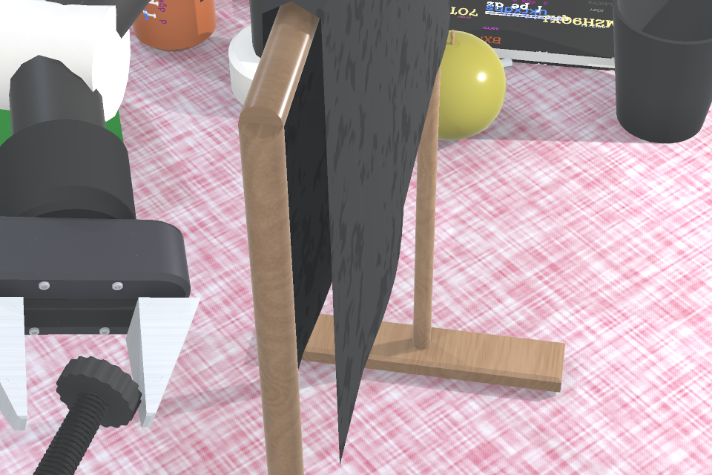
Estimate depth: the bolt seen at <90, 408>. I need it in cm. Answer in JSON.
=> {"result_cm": 65.8}
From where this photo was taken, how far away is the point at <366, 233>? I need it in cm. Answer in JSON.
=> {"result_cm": 45.3}
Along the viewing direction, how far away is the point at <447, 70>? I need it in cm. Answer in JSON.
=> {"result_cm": 92.5}
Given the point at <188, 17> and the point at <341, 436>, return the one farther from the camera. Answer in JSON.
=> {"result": "point at <188, 17>"}
